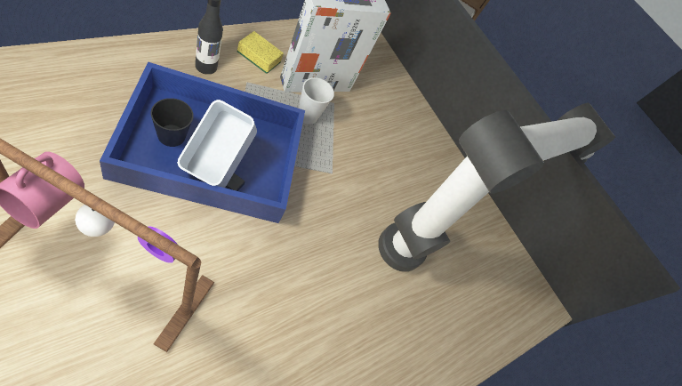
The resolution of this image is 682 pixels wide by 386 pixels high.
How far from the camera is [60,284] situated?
2.795 ft

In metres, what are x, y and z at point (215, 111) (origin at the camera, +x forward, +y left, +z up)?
(1.028, 0.290, 0.188)

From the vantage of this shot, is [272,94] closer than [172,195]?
No

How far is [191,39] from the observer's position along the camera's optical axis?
125.2 cm

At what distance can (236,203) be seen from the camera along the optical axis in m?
1.005

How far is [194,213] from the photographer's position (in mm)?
1010

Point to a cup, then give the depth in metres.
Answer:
[172, 118], 1.074 metres

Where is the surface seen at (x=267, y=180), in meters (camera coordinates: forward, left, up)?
(1.110, 0.184, 0.032)

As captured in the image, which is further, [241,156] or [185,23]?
[185,23]

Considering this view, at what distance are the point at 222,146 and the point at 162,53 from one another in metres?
0.364

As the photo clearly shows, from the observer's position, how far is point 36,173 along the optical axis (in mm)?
646

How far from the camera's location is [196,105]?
114.6 cm

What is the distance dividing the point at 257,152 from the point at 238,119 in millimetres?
111

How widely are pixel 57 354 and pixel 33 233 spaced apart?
246 mm

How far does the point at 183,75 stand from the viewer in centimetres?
108.9

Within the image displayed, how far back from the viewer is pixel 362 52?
1213 millimetres

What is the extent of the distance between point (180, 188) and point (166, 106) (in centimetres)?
21.1

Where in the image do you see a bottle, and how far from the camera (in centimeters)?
(209, 36), 110.0 centimeters

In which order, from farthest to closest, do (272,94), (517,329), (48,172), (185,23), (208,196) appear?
(185,23) → (272,94) → (517,329) → (208,196) → (48,172)

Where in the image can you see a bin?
[218, 144]
